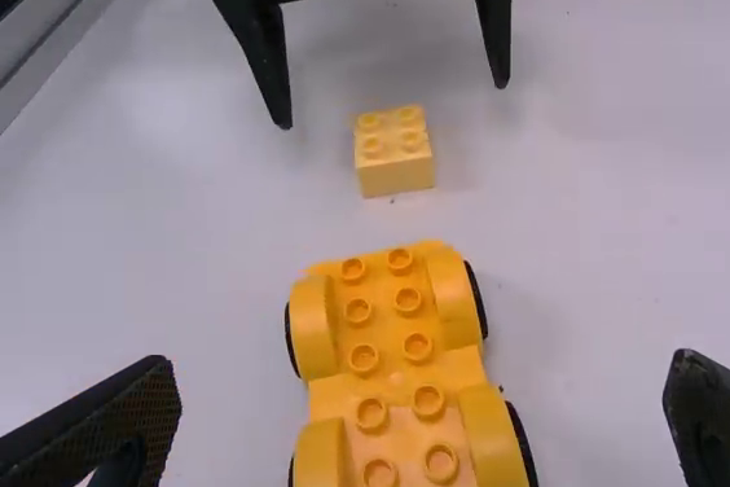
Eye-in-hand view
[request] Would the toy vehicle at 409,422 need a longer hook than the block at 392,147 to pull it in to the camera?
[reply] no
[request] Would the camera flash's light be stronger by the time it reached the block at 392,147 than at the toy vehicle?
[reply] no
